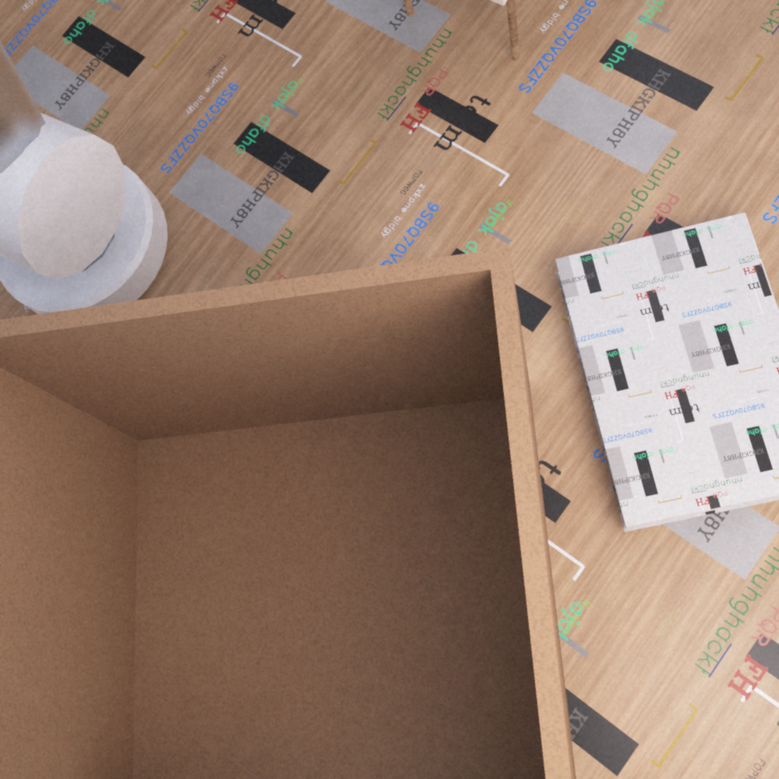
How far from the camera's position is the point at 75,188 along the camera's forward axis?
0.622 m

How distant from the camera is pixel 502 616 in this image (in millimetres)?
606

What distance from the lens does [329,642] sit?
0.621 m

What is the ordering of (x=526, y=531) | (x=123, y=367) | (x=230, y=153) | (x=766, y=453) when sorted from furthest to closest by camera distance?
1. (x=230, y=153)
2. (x=766, y=453)
3. (x=123, y=367)
4. (x=526, y=531)

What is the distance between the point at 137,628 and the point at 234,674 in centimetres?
7.8

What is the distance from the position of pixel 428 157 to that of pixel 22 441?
0.366m

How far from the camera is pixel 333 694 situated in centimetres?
61.1

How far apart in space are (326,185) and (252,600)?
12.58 inches

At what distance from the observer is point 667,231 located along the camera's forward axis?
639mm

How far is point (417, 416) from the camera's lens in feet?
2.150

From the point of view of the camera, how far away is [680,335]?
0.616 metres

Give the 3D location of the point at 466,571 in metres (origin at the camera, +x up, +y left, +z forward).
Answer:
(-0.121, -0.051, 0.618)

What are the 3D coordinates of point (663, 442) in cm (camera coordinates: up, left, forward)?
(-3.4, -17.6, 59.8)

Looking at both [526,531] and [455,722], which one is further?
[455,722]

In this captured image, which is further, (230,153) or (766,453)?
(230,153)

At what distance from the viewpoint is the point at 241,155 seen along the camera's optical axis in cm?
74.9

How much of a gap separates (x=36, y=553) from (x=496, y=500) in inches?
11.47

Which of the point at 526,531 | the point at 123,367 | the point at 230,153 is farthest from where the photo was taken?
the point at 230,153

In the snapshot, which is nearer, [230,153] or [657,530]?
[657,530]

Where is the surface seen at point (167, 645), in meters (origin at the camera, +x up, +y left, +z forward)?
(-0.176, 0.153, 0.641)

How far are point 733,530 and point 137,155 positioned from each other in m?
0.541

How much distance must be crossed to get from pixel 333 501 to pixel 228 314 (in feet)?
0.707

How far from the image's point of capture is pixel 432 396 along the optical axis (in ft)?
2.072
